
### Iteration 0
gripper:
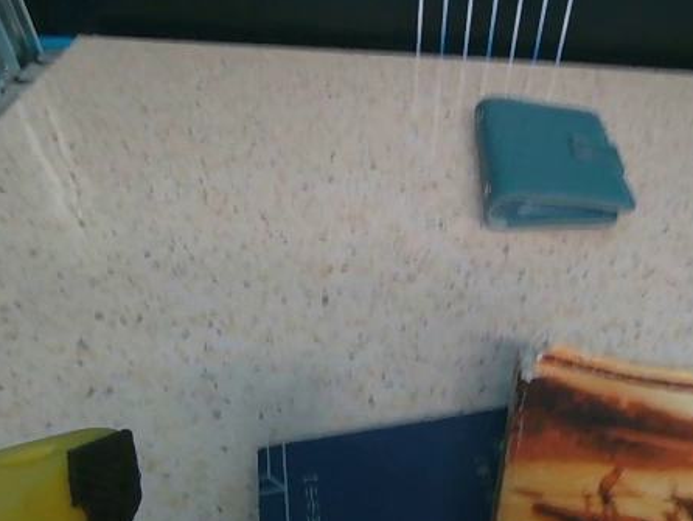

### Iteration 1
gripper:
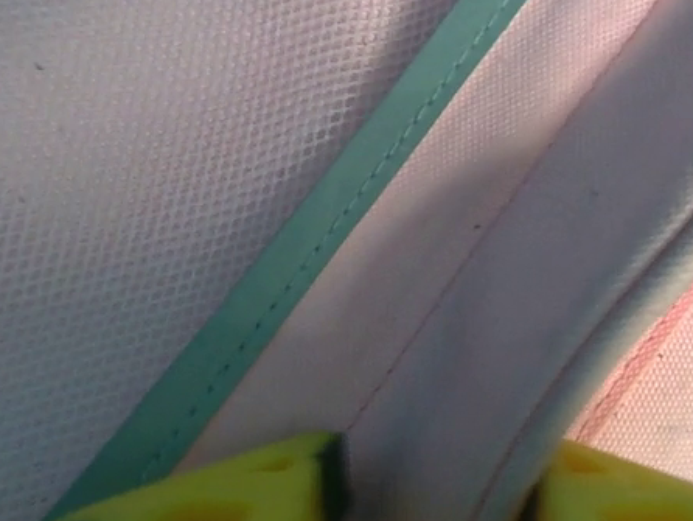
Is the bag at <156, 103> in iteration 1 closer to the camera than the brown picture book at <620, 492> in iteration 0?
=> Yes.
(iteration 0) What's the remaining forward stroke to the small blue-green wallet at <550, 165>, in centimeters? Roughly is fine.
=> 25

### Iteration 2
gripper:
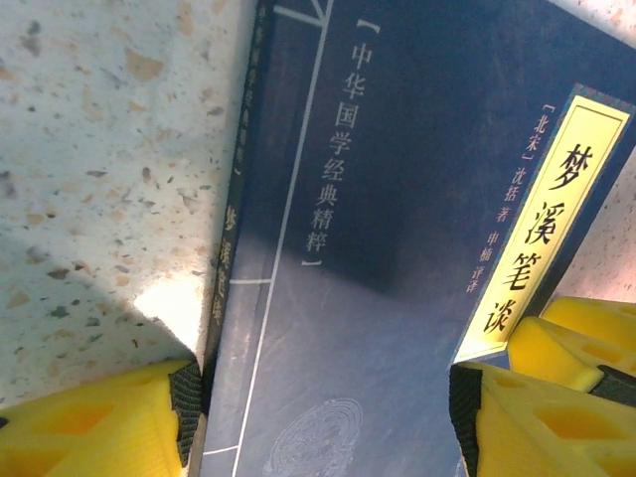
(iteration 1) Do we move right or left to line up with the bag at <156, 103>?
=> left
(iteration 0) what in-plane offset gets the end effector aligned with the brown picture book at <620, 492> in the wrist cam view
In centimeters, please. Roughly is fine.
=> 6 right and 8 down

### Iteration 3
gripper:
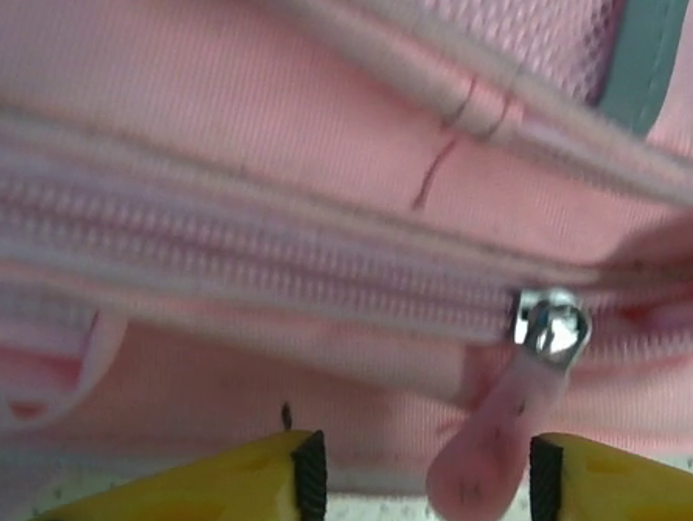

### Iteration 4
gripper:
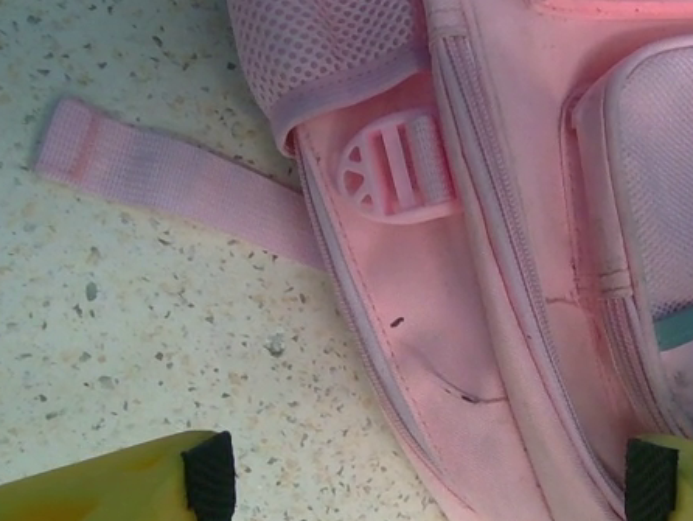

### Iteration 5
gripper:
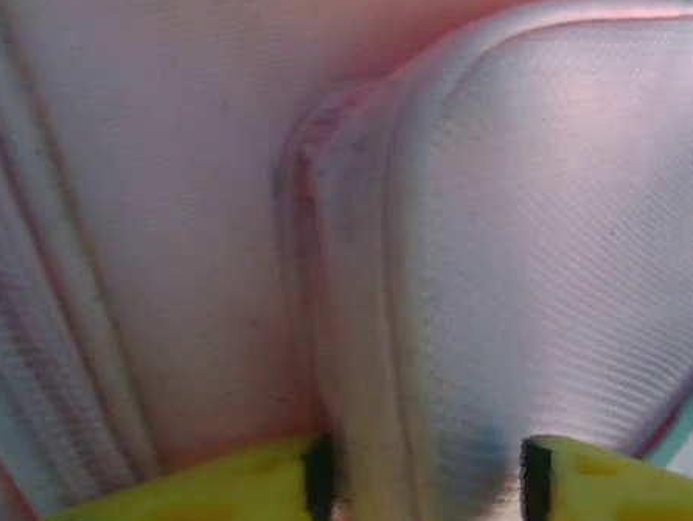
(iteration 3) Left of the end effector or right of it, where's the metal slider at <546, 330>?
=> right
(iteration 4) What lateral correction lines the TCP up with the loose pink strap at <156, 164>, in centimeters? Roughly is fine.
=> 9 left
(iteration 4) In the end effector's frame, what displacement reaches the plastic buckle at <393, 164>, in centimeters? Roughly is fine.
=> 1 left, 1 up and 10 forward
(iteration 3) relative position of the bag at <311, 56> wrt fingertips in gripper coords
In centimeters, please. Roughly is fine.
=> 1 left, 6 up and 1 forward
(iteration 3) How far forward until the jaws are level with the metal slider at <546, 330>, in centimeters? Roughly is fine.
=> 1
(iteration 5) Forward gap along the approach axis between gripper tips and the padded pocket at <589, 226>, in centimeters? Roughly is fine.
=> 5
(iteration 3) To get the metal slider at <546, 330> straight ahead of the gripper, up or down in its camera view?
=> up
